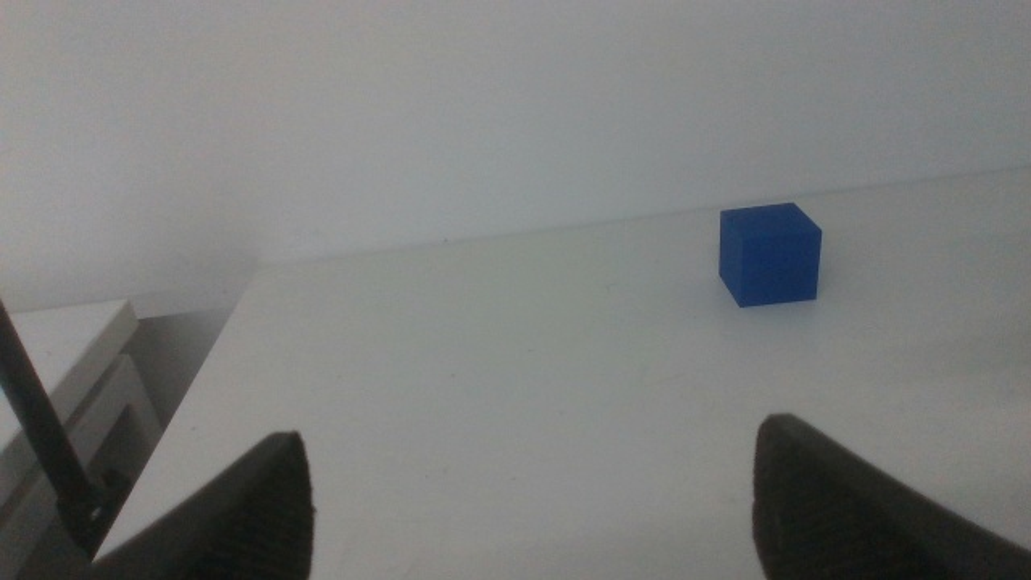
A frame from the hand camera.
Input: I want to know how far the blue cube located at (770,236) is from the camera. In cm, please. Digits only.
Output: 47.1
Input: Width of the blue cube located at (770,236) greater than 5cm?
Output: Yes
